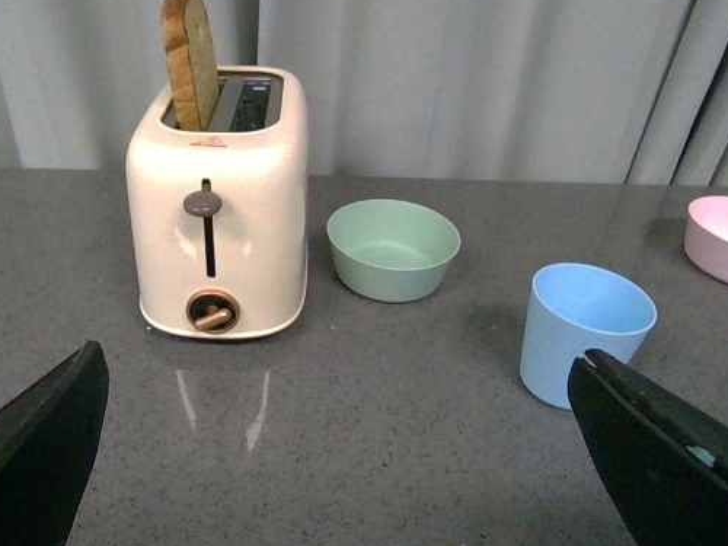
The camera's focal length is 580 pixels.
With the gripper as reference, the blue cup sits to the right.
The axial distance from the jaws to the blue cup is 0.270 m.
